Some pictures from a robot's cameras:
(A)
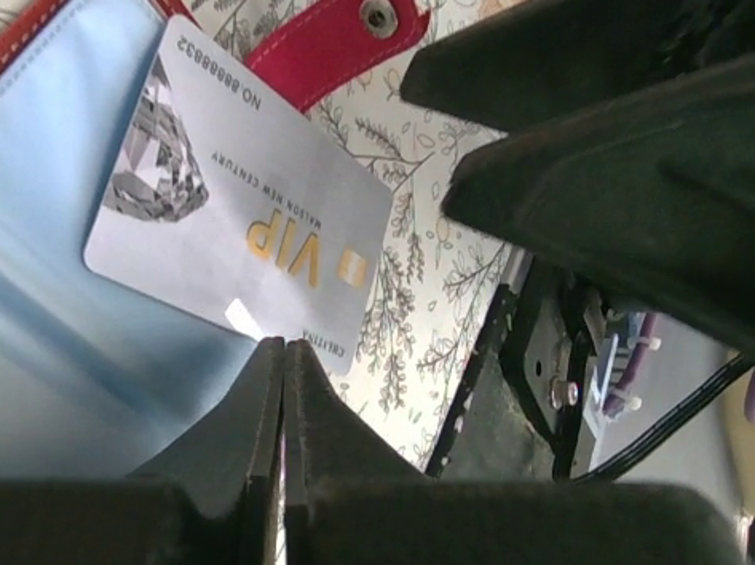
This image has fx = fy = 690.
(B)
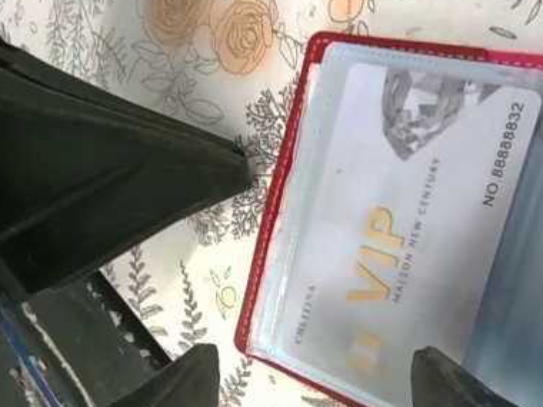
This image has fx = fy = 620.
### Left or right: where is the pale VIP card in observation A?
Left.

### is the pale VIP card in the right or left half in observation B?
Right.

